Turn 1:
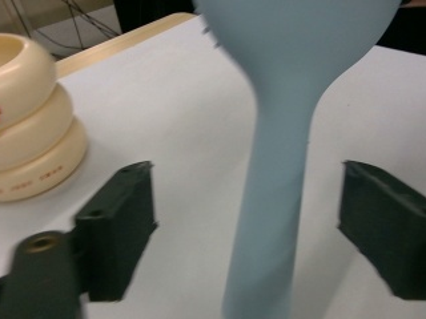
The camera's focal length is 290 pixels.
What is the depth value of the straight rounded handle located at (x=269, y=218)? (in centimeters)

11.5 centimeters

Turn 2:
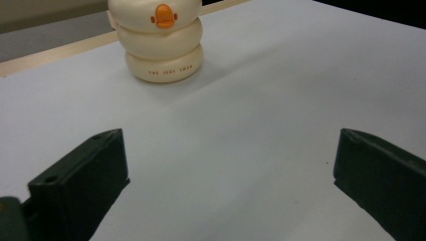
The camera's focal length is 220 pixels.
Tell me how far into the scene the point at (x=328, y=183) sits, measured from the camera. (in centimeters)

18.7 centimeters

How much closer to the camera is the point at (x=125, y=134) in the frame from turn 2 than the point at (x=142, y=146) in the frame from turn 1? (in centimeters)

5.6 centimeters

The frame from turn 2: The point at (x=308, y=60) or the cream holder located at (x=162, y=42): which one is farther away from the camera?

The point at (x=308, y=60)

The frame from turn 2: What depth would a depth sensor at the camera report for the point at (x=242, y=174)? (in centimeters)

19.4 centimeters

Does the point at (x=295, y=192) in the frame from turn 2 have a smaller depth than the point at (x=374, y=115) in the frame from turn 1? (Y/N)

Y

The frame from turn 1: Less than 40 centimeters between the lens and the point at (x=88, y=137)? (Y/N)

Y

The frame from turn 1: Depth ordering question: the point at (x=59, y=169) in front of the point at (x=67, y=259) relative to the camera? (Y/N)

N

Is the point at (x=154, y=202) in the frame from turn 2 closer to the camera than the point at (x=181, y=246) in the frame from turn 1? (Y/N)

Y

